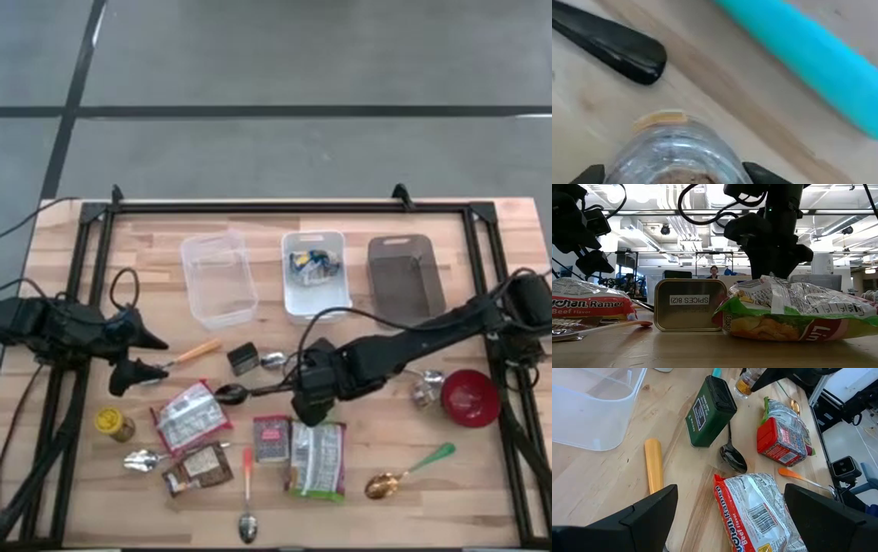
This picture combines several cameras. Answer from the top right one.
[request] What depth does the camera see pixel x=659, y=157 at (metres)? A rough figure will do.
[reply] The camera sees pixel x=659, y=157 at a depth of 0.09 m.
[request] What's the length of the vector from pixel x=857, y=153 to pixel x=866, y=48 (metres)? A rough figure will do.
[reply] The actual distance between pixel x=857, y=153 and pixel x=866, y=48 is close to 0.04 m.
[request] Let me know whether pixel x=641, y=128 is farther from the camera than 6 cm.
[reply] Yes.
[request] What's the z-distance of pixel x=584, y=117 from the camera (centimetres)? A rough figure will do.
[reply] Pixel x=584, y=117 lies at roughly 14 cm from the camera.
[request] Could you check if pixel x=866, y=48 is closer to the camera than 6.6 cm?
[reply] No.
